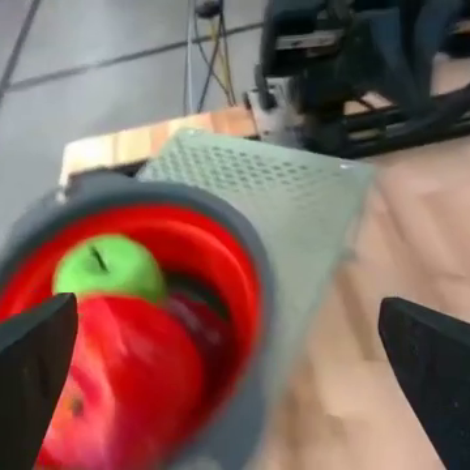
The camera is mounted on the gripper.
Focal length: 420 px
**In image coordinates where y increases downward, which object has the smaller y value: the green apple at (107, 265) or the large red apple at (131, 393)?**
The green apple

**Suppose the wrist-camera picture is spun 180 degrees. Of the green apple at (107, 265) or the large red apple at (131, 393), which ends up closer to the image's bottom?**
The green apple

